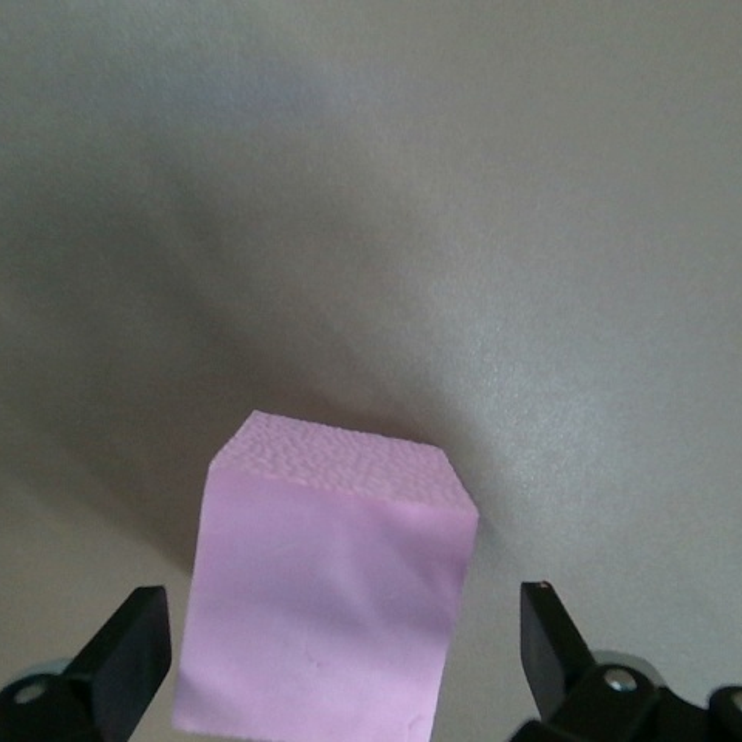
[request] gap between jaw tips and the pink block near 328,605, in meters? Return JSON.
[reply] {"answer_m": 0.035}
